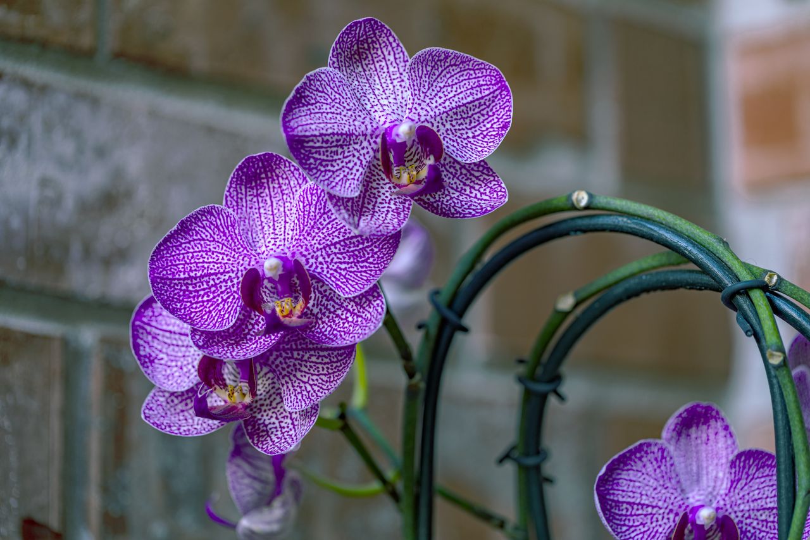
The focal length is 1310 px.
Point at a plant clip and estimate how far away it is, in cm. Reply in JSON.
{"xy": [543, 386], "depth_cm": 44.4}
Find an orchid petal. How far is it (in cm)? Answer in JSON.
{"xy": [330, 132], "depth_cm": 38.8}
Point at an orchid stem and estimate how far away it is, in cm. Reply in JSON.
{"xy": [554, 326], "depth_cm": 43.7}
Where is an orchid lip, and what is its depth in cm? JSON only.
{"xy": [278, 293], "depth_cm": 39.4}
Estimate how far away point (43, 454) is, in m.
0.495
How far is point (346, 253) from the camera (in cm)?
40.0
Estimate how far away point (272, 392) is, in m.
0.406
